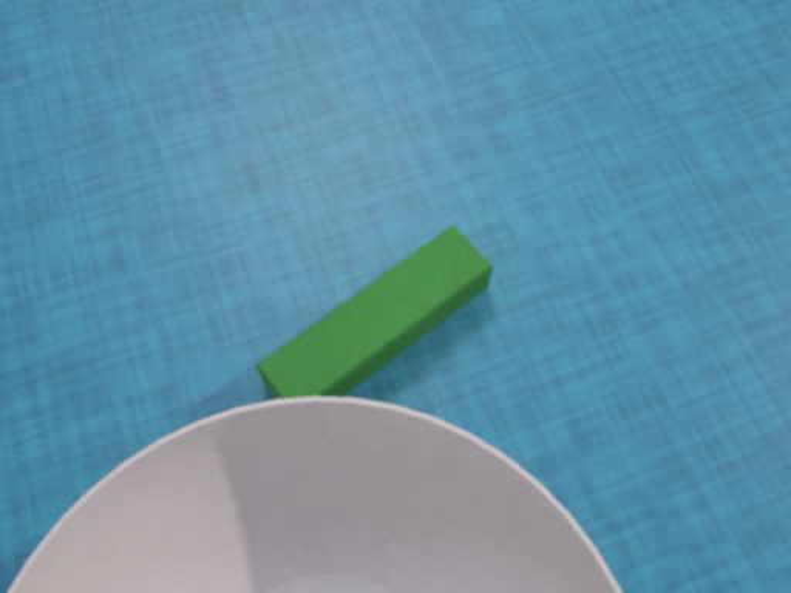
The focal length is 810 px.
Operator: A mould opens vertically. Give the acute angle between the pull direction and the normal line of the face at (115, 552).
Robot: 57 degrees
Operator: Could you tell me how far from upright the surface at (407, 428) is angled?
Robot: 13 degrees
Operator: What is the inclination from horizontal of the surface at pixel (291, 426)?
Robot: 71 degrees
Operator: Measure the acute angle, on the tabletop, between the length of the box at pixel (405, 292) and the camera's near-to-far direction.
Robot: 51 degrees
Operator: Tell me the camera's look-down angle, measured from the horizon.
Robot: 66 degrees
